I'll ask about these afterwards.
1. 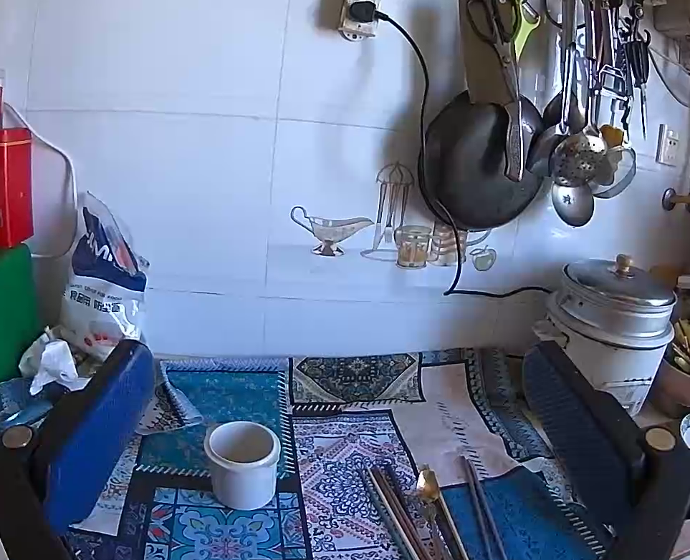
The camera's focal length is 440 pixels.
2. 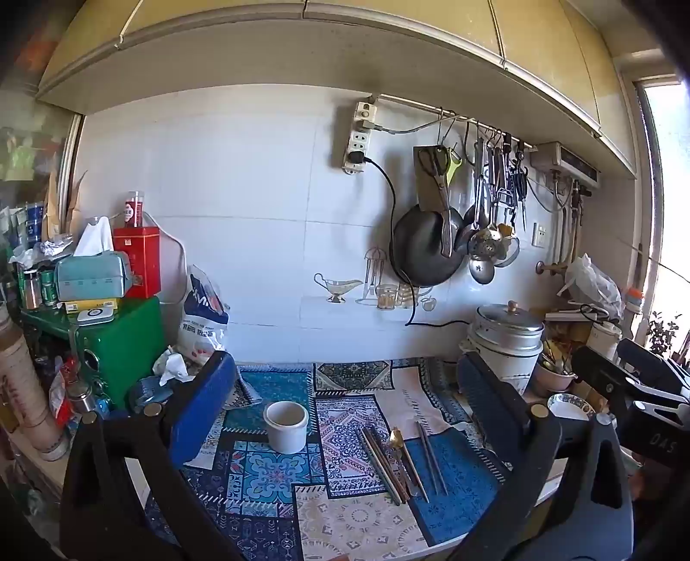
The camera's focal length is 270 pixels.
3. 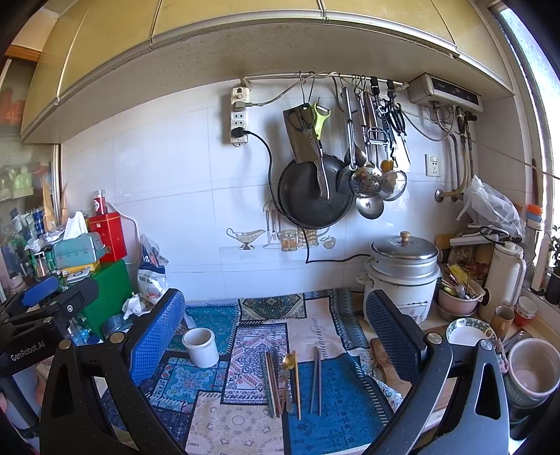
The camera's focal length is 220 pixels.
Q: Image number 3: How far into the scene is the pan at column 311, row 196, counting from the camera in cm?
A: The distance from the camera to the pan at column 311, row 196 is 61.0 centimetres.
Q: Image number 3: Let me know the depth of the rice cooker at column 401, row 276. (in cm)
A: The rice cooker at column 401, row 276 is at a depth of 49.9 centimetres.
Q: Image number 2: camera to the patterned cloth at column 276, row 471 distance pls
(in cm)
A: The patterned cloth at column 276, row 471 is at a depth of 40.7 centimetres.
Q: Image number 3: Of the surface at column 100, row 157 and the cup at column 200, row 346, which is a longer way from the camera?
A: From the camera's viewpoint, the farther of the surface at column 100, row 157 and the cup at column 200, row 346 is the surface at column 100, row 157.
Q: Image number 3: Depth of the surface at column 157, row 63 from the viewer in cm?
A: Along the camera's viewing axis, the surface at column 157, row 63 is 37.9 centimetres out.
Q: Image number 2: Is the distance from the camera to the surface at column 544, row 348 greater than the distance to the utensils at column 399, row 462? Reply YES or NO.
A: YES
